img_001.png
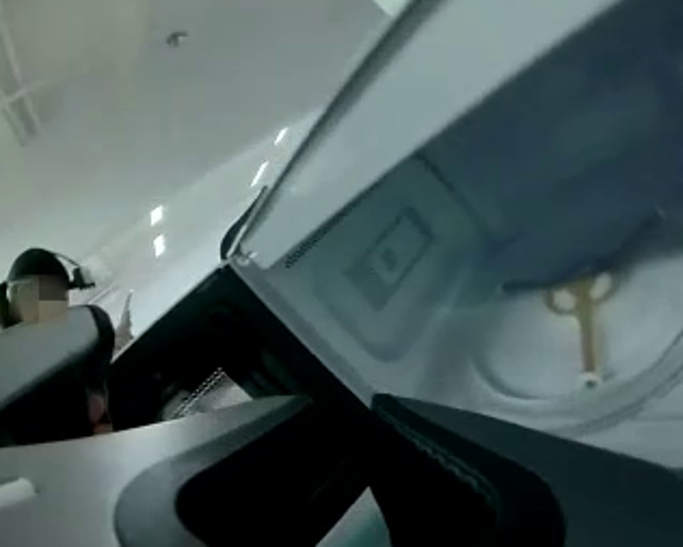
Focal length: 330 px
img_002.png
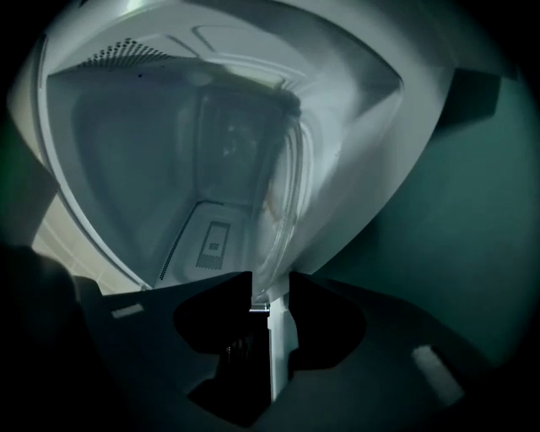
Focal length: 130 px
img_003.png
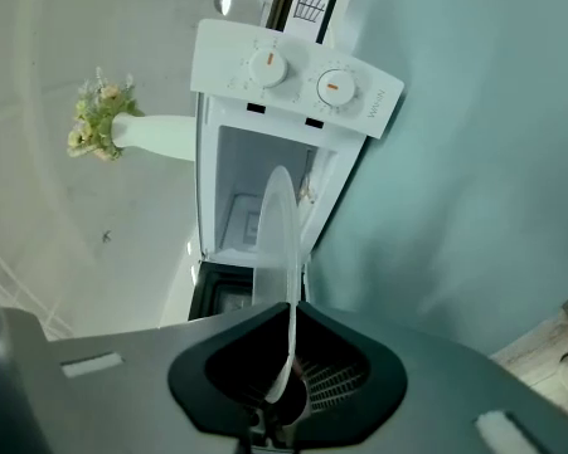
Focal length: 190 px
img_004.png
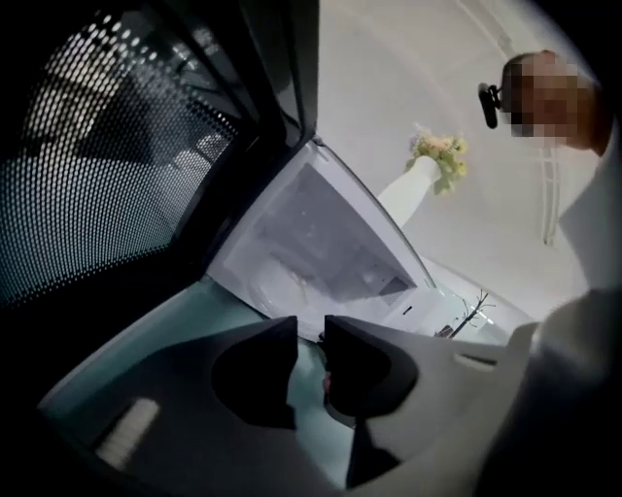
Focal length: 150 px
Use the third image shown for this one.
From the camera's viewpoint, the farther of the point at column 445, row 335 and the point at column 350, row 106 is the point at column 350, row 106.
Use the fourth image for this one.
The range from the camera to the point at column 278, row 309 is 0.216 m.
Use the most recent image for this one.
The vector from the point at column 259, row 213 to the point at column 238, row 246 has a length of 0.053 m.
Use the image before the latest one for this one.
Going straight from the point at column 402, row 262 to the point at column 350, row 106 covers 0.183 m.
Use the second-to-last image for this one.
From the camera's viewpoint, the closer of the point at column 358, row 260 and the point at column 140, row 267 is the point at column 358, row 260.
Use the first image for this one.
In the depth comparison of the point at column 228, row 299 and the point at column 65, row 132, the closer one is the point at column 228, row 299.
